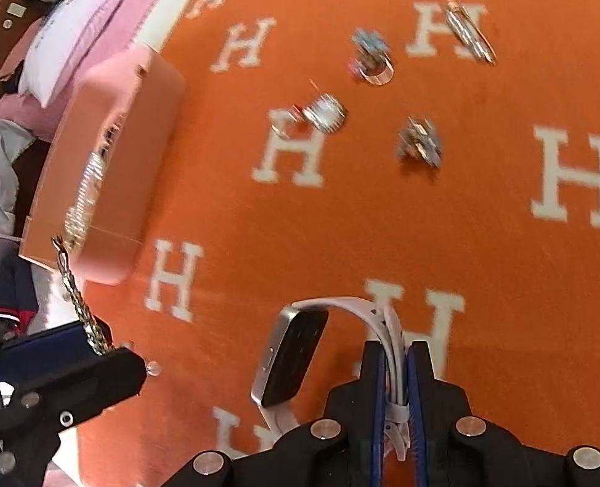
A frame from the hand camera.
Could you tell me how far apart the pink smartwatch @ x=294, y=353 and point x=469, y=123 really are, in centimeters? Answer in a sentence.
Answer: The pink smartwatch @ x=294, y=353 and point x=469, y=123 sit about 13.4cm from each other.
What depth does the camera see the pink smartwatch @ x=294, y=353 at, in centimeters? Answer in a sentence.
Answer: The range from the camera to the pink smartwatch @ x=294, y=353 is 13.8cm.
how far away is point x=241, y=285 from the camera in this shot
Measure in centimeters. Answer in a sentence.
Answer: From the viewpoint of this photo, point x=241, y=285 is 20.3cm away.
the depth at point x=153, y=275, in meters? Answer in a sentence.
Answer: Point x=153, y=275 is at a depth of 0.241m.
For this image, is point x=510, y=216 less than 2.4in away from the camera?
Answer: No.
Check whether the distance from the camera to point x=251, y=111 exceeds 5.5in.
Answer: Yes.
